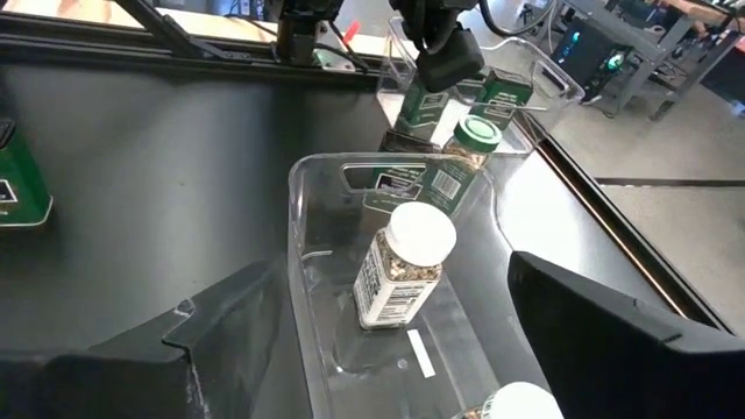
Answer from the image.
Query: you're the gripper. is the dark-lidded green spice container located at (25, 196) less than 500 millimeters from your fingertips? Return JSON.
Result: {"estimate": true}
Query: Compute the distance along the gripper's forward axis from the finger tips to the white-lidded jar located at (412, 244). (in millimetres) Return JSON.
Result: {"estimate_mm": 119}
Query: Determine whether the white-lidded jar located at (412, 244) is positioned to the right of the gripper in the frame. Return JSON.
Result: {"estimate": true}
